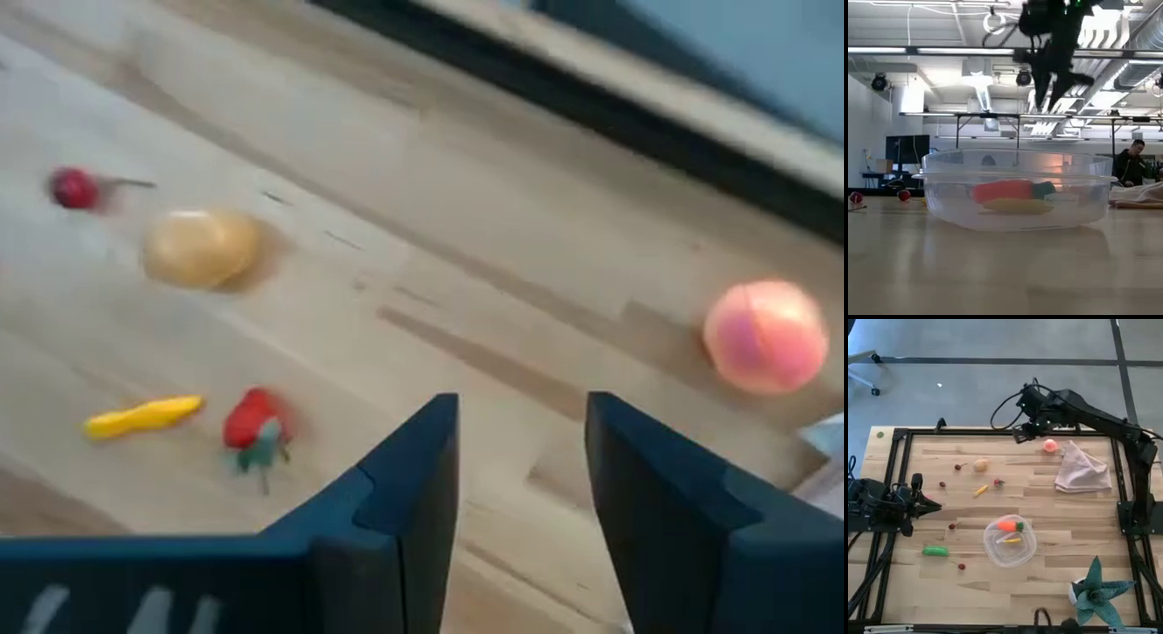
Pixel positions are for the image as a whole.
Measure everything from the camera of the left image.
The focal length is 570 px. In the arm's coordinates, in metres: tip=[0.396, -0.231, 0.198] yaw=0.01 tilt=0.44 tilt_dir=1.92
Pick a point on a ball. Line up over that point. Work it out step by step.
Ball: pixel (763, 336)
Going straight down, the gripper lands at: (549, 374)
Error right in the image ≈ 0.095 m
Error up in the image ≈ 0.020 m
Image right, in the arm's axes = (cos(yaw), sin(yaw)) = (cos(0.01), sin(0.01)) = (1.000, 0.010)
Image up, in the arm's axes = (-sin(yaw), cos(yaw)) = (-0.010, 1.000)
Move = error right × image right + error up × image up = 0.095 × (1.000, 0.010) + 0.020 × (-0.010, 1.000) = (0.095, 0.021) m
New position = tip + move = (0.396, -0.231) + (0.095, 0.021) = (0.491, -0.210) m
Distance to move = √(0.095² + 0.021²) = 0.097 m
Lined up to begin with (within 0.02 m)? 0.097 ≥ 0.02, so no
